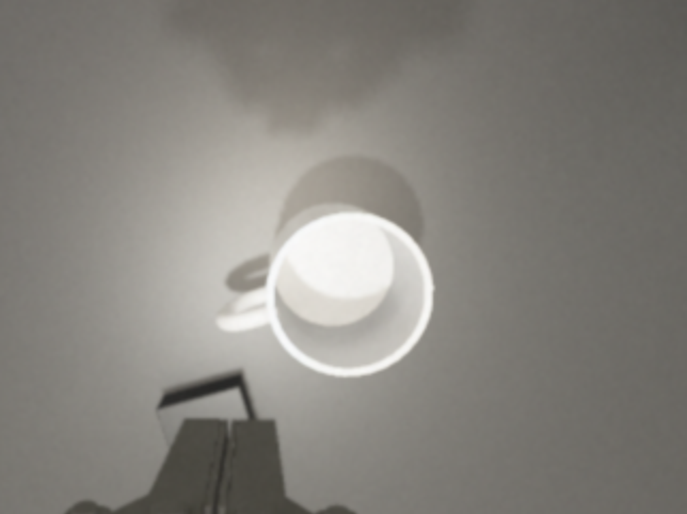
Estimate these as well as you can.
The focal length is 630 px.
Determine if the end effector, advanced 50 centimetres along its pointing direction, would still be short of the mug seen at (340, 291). no
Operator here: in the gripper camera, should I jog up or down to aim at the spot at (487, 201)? up
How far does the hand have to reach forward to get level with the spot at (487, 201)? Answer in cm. roughly 30.2 centimetres
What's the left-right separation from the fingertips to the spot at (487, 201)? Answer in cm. right 16.1 centimetres
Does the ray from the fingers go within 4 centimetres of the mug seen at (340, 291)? no
